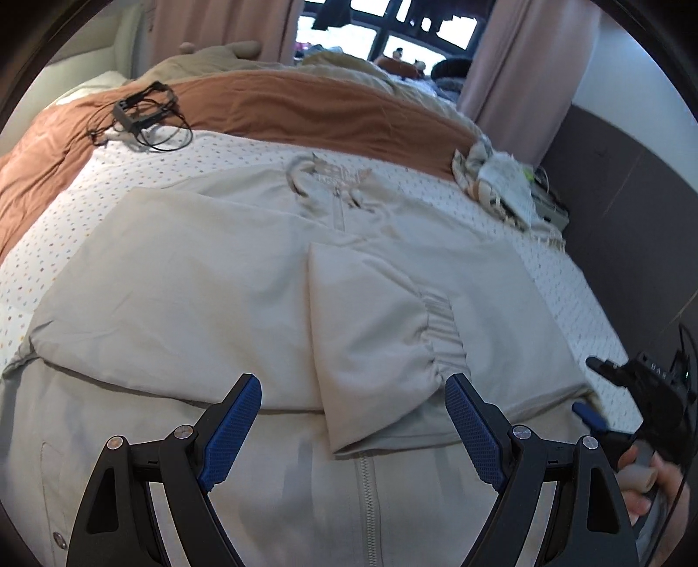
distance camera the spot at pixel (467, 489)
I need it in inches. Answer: approximately 6.0 in
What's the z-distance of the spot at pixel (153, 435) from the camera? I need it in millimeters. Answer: approximately 126 mm
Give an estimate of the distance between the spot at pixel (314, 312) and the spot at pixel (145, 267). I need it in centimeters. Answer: approximately 18.3 cm
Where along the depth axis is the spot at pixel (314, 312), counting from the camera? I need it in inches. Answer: approximately 8.2 in
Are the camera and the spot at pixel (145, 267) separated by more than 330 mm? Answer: nope
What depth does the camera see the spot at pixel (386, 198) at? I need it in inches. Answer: approximately 15.8 in
